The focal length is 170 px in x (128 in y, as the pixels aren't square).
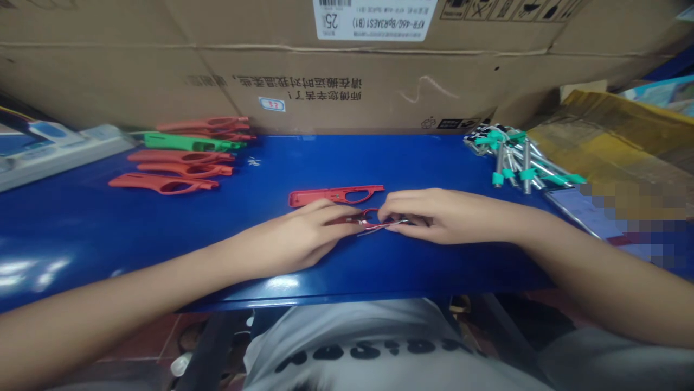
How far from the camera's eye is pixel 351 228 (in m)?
0.197

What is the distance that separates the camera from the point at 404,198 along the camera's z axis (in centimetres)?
19.4

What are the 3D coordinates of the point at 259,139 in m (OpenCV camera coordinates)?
(-0.205, -0.162, 0.381)

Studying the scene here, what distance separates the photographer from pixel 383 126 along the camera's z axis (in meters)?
0.377

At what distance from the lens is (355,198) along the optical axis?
0.905 ft

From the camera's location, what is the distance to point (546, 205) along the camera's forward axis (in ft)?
0.951

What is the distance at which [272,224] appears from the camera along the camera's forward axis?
0.171 meters

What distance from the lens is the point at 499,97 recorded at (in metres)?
0.341

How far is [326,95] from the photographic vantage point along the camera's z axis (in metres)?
0.308

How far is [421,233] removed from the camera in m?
0.195

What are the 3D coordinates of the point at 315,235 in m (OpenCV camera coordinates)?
(-0.036, 0.051, 0.168)

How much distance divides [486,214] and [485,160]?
11.31 inches

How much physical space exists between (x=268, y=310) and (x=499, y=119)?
2.405ft

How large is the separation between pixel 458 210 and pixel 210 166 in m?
0.382

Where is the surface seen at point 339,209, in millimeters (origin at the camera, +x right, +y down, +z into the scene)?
(-15, 21, 203)

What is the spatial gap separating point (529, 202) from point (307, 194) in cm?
37.7

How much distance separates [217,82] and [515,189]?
0.557 meters
